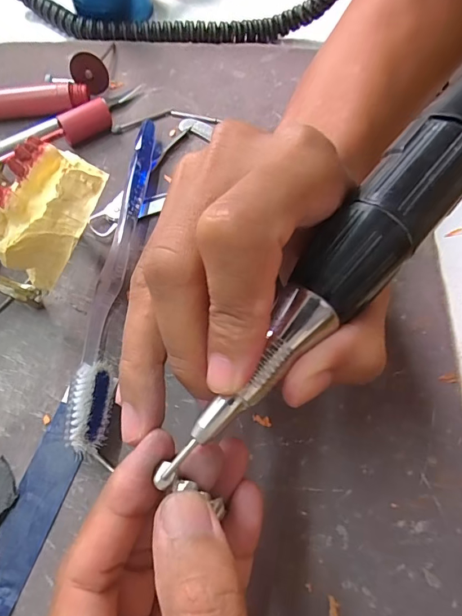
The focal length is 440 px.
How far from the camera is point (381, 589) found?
0.168m

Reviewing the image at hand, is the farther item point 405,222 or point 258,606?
point 258,606

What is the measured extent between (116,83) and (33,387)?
207mm

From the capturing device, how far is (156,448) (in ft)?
0.400

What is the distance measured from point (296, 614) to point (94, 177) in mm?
181

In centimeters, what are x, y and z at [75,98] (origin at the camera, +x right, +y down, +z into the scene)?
(-9.7, -12.9, 26.4)

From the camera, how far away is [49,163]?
0.528 ft

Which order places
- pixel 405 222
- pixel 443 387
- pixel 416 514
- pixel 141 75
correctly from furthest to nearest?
pixel 141 75, pixel 443 387, pixel 416 514, pixel 405 222

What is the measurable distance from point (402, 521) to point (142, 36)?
1.064ft

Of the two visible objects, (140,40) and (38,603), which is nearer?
(38,603)

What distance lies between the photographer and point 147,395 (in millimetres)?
127

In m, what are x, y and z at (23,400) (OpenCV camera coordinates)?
(-0.097, 0.043, 0.194)

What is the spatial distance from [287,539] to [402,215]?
129 mm

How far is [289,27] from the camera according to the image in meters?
0.302

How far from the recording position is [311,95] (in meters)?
0.230

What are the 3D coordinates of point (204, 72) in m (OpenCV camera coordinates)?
(-0.019, -0.157, 0.294)

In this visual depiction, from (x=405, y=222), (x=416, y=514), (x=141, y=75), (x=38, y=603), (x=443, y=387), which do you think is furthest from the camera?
(x=141, y=75)

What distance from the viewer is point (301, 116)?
227 millimetres

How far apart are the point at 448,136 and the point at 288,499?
0.469 ft

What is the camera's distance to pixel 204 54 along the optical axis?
0.991 feet

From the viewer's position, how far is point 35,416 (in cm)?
19.0

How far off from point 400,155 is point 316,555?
0.484 ft

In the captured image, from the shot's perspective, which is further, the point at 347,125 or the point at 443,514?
the point at 347,125
